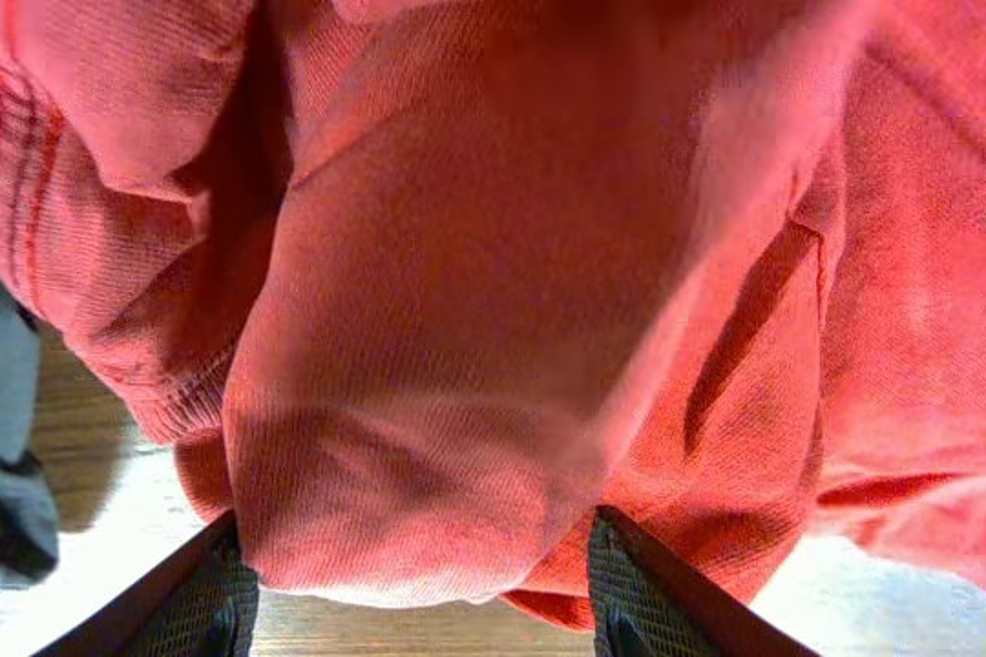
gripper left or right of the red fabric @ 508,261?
left
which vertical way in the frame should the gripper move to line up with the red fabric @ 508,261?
up
